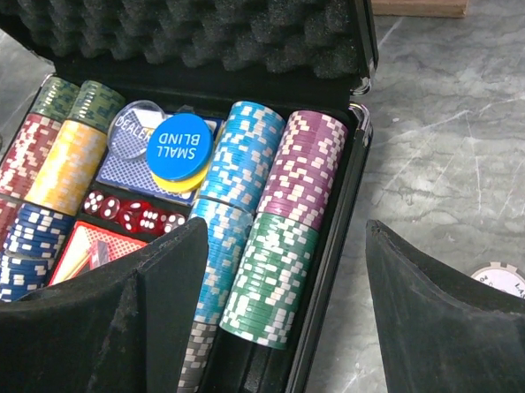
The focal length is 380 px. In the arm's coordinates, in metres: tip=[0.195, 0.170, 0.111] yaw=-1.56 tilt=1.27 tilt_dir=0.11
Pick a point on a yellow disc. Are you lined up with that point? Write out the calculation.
Yellow disc: pixel (184, 185)
Going straight down, the gripper lands at: (331, 260)
Gap right in the picture ≈ -0.098 m
Gap up in the picture ≈ 0.055 m
Picture right, in the arm's axes = (cos(yaw), sin(yaw)) = (cos(-1.56), sin(-1.56)) = (0.011, -1.000)
Picture up, in the arm's axes = (-sin(yaw), cos(yaw)) = (1.000, 0.011)
Move = gap right × picture right + gap up × picture up = -0.098 × (0.011, -1.000) + 0.055 × (1.000, 0.011) = (0.054, 0.099) m
Goal = tip + move = (0.195, 0.170) + (0.054, 0.099) = (0.249, 0.269) m
Distance to move = √(0.054² + 0.099²) = 0.113 m
Lined up (within 0.02 m)? 0.113 ≥ 0.02, so no
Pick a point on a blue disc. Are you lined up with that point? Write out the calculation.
Blue disc: pixel (178, 147)
Going straight down, the gripper lands at: (331, 260)
Gap right in the picture ≈ -0.101 m
Gap up in the picture ≈ 0.080 m
Picture right, in the arm's axes = (cos(yaw), sin(yaw)) = (cos(-1.56), sin(-1.56)) = (0.011, -1.000)
Picture up, in the arm's axes = (-sin(yaw), cos(yaw)) = (1.000, 0.011)
Move = gap right × picture right + gap up × picture up = -0.101 × (0.011, -1.000) + 0.080 × (1.000, 0.011) = (0.079, 0.102) m
Goal = tip + move = (0.195, 0.170) + (0.079, 0.102) = (0.274, 0.272) m
Distance to move = √(0.079² + 0.102²) = 0.129 m
Lined up (within 0.02 m)? 0.129 ≥ 0.02, so no
